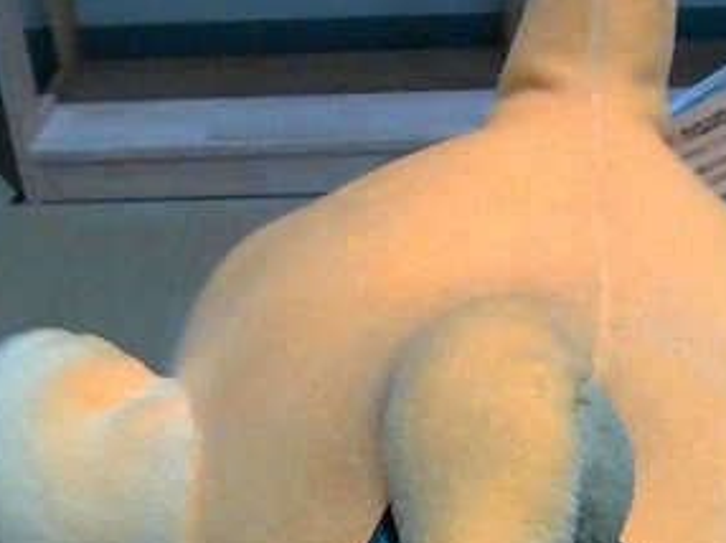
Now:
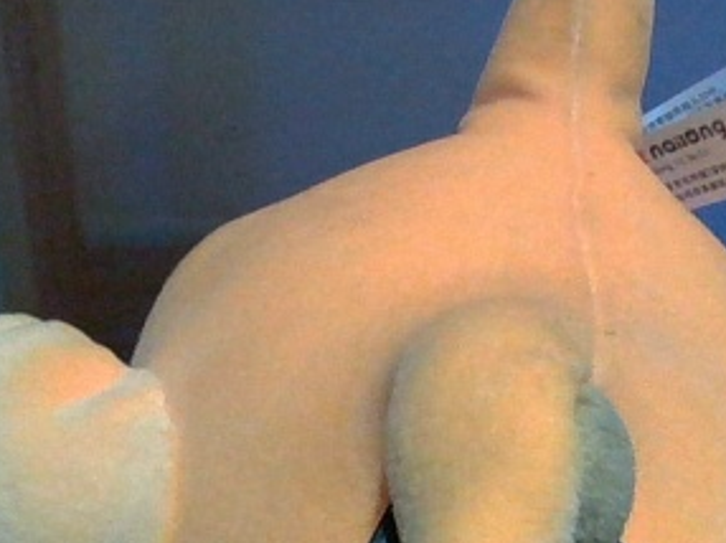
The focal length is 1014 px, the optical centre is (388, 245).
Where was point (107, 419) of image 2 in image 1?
moved
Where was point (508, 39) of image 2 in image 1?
moved
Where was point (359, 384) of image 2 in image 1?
moved
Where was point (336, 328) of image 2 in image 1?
moved
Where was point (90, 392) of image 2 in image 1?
moved
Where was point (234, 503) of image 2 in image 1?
moved
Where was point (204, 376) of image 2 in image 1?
moved
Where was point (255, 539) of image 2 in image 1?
moved
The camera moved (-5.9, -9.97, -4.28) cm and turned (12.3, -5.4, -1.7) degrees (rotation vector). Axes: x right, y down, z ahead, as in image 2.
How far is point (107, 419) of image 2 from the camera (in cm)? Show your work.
Same point in image 1: it moved, so can't triangulate
Depth ~ 13.9 cm
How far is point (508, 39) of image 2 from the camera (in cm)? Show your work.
Same point in image 1: it moved, so can't triangulate
Depth ~ 17.7 cm
